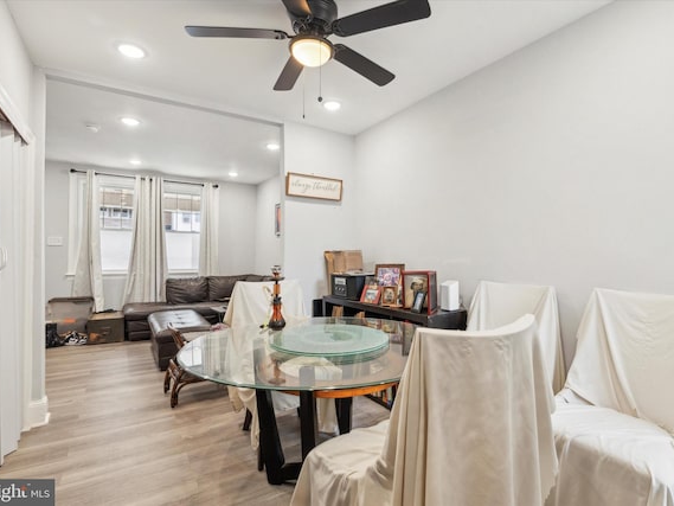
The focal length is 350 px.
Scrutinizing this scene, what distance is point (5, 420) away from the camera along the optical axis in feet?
7.02

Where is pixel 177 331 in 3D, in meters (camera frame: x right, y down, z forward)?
(-1.47, 0.72, 3.29)

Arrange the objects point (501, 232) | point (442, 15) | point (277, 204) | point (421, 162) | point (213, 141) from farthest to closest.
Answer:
point (277, 204) > point (213, 141) > point (421, 162) > point (501, 232) > point (442, 15)

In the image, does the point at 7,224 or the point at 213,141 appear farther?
the point at 213,141

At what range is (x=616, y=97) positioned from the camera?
1.83 meters

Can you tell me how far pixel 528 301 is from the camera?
6.91 ft

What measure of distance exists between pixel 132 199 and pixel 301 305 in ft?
15.0

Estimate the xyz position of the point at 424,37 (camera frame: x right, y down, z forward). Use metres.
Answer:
(0.56, -1.37, 2.20)

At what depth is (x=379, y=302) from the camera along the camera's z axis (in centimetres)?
294

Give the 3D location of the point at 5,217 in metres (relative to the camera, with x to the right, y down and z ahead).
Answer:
(-1.95, -0.21, 2.15)

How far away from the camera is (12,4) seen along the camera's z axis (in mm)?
2008

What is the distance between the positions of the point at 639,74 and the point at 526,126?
24.0 inches

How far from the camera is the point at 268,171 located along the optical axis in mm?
5821

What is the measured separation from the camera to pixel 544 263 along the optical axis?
216 centimetres

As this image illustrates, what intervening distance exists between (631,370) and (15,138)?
12.3 feet

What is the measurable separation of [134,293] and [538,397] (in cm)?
618

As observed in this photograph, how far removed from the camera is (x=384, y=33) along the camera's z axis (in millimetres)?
2172

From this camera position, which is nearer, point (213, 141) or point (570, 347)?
point (570, 347)

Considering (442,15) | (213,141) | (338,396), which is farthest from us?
(213,141)

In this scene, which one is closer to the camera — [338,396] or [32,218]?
[338,396]

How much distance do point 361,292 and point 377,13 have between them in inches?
85.8

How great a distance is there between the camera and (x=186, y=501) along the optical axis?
5.73 ft

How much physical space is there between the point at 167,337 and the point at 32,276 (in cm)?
139
